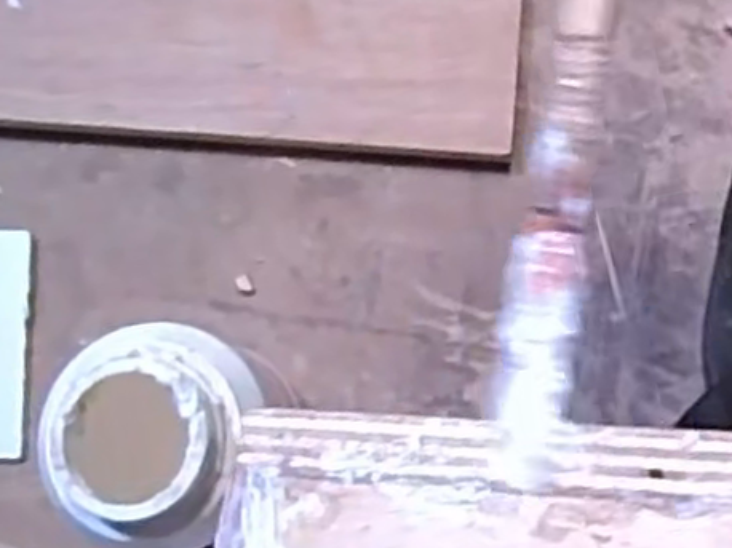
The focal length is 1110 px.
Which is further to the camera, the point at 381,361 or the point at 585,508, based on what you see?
the point at 381,361

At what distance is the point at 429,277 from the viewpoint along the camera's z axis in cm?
61.4

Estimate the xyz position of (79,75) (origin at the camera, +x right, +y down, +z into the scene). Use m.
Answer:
(-0.159, -0.110, 0.622)

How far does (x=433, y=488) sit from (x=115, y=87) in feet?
1.339

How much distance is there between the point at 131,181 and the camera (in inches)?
24.97

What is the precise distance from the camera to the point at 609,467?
0.265 m

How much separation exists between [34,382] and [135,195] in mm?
115

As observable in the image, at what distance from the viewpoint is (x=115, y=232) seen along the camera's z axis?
63.1 centimetres

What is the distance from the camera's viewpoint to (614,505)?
26.1 centimetres

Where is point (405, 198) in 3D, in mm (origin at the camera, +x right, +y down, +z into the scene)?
(22, -42, 611)

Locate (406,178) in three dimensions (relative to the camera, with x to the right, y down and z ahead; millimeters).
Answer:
(23, -53, 614)

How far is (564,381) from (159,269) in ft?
1.272

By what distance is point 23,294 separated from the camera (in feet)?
2.038

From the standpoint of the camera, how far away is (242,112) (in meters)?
0.610

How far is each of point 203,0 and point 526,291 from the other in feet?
1.311

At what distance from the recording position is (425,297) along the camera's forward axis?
1.991 ft

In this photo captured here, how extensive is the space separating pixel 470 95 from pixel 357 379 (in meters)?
0.165

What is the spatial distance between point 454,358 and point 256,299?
0.112 metres

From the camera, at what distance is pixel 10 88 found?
0.621m
